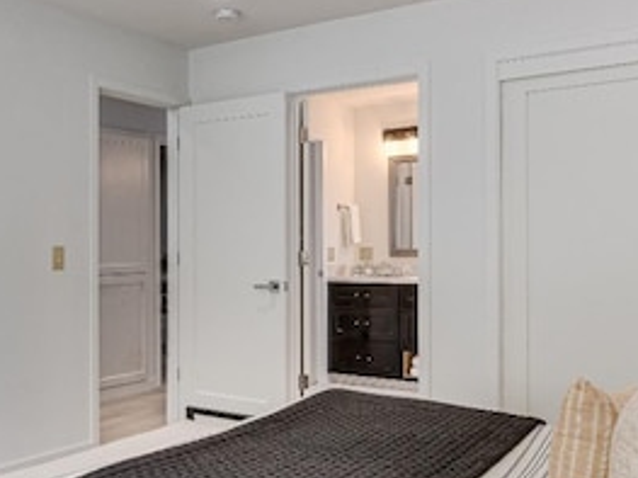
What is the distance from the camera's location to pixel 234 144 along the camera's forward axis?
4589 millimetres

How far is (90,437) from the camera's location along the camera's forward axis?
4.04 metres

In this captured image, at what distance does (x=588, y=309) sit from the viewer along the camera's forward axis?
3798 millimetres

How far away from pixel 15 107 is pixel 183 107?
1298 mm

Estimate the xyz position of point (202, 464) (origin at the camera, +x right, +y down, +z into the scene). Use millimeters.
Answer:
(-285, 544, 1857)

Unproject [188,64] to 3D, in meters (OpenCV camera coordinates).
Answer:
(-0.83, -1.10, 4.85)

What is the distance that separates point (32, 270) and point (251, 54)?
1.85 m

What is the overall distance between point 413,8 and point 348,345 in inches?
115

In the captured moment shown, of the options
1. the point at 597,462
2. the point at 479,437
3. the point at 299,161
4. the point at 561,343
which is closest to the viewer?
the point at 597,462

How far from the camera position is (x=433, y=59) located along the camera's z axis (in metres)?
4.12

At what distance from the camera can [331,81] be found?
4.36 m

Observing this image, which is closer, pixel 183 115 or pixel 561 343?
pixel 561 343

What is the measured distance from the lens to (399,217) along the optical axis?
688 cm

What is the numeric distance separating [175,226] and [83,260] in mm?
880

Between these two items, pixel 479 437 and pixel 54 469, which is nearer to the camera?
pixel 54 469

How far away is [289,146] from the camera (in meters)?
4.45

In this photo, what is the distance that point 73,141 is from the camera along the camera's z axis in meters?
3.97

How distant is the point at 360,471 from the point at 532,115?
2505 mm

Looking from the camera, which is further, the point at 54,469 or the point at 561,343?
the point at 561,343

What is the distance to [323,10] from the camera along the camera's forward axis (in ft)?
13.7

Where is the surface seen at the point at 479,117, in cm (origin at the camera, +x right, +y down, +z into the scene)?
(76, -59, 401)

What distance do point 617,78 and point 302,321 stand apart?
2015mm

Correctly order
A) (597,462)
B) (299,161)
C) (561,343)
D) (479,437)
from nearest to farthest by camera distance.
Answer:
1. (597,462)
2. (479,437)
3. (561,343)
4. (299,161)
